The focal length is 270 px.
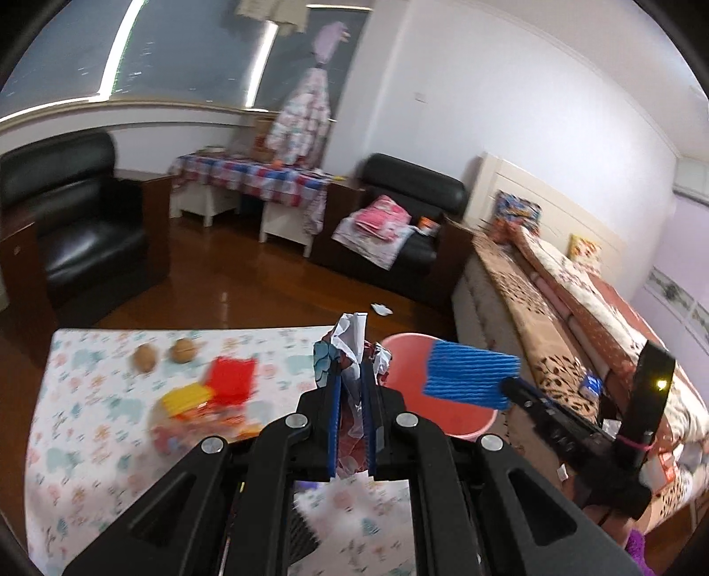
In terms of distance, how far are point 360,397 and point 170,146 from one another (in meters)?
2.254

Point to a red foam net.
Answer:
(233, 380)

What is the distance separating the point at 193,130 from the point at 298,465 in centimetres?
241.9

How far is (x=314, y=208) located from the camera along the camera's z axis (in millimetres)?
1571

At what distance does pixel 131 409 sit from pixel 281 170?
1.684 meters

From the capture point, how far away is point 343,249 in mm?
1650

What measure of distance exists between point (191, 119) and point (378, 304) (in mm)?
1973

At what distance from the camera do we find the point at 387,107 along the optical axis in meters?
1.772

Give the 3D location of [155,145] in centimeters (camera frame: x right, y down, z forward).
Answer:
(-138.8, -109.3, 131.7)

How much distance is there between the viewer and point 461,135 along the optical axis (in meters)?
1.744

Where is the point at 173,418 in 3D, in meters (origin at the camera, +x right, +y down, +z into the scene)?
(-0.188, 0.124, 0.223)

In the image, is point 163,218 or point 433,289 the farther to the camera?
point 433,289

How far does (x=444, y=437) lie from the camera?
6.8 centimetres

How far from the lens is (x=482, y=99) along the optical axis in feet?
5.086

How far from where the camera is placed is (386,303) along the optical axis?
1.576 m

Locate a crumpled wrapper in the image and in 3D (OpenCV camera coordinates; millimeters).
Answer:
(349, 341), at (-1, 18, 120)

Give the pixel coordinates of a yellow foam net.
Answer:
(186,396)

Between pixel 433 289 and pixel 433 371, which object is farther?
pixel 433 289

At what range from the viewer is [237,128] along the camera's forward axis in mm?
2074

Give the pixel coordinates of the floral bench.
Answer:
(89, 425)

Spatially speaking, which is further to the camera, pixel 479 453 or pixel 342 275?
pixel 342 275
